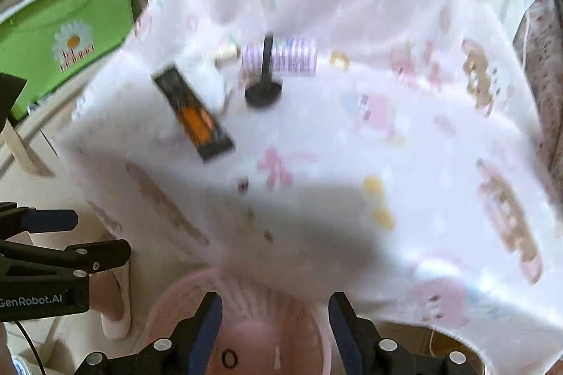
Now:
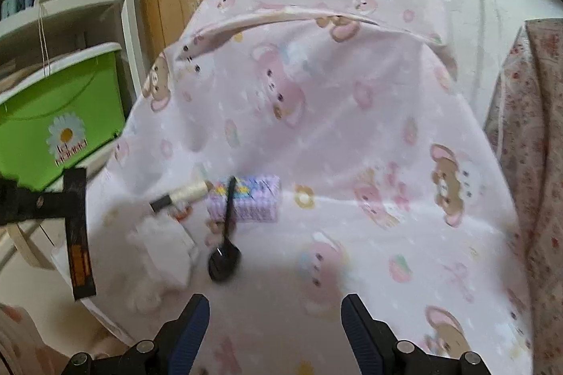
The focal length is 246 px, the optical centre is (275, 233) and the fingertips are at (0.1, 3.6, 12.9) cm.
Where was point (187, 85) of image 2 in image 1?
out of view
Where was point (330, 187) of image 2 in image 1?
[367, 55]
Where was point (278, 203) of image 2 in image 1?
[316, 59]
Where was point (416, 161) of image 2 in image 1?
[450, 47]
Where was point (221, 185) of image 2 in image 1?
[258, 41]
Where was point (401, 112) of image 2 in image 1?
[437, 1]
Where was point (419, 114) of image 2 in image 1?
[453, 9]
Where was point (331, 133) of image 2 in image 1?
[371, 6]
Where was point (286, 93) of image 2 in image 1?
out of view
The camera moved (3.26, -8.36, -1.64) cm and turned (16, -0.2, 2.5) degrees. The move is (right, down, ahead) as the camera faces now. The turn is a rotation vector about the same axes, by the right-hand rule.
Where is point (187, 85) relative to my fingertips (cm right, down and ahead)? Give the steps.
In image 1: out of view, so can't triangulate
Depth ≈ 23.9 cm
Right of the camera ≈ -10.5 cm
Down from the camera ≈ -17.6 cm
Offset = (right, down, depth) - fingertips = (-10.5, -17.6, 23.9) - (0.1, 3.6, 12.9) = (-10.6, -21.2, 11.0) cm
If I closed now, would that point be between the fingertips? no
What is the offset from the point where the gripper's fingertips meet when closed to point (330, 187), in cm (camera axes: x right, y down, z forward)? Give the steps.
In image 1: (367, 55)
Lens distortion: too large to triangulate
Depth ≈ 26.5 cm
Right of the camera ≈ 6.0 cm
Down from the camera ≈ -5.2 cm
Offset = (right, down, depth) - fingertips = (6.0, -5.2, 26.5) - (0.1, 3.6, 12.9) = (5.9, -8.8, 13.6) cm
If I closed now, would that point be between the fingertips? no
